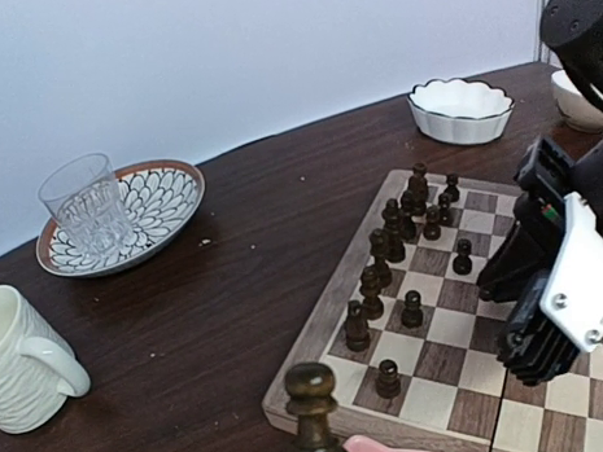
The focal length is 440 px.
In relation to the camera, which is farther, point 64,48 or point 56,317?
point 64,48

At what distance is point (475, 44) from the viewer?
728 millimetres

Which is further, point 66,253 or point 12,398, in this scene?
point 66,253

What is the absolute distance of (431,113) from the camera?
507 mm

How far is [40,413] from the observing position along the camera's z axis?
0.928 feet

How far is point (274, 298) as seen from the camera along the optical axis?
14.38 inches

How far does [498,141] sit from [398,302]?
325 mm

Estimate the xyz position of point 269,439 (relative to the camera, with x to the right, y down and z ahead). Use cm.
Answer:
(-2.2, 14.0, 26.3)

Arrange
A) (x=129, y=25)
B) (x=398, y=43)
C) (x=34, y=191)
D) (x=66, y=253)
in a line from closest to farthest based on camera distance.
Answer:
1. (x=66, y=253)
2. (x=129, y=25)
3. (x=34, y=191)
4. (x=398, y=43)

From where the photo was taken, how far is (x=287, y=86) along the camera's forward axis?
620 mm

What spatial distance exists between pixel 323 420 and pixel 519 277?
0.719ft

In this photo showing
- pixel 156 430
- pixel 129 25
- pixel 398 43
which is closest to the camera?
pixel 156 430

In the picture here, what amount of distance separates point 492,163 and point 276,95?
12.47 inches

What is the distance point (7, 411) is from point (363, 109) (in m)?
0.593

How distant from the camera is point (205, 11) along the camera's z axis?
1.694 ft

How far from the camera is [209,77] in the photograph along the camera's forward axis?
564 millimetres

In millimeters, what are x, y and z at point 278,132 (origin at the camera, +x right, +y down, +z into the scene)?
(-35, -142, 653)

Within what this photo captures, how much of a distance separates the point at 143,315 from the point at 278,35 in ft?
1.365

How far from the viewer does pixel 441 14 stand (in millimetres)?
668

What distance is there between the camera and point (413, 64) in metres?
0.693

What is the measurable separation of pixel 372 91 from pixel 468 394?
55.2 centimetres

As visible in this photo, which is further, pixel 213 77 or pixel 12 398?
pixel 213 77

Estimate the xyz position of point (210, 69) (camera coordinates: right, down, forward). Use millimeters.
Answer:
(-122, -213, 559)
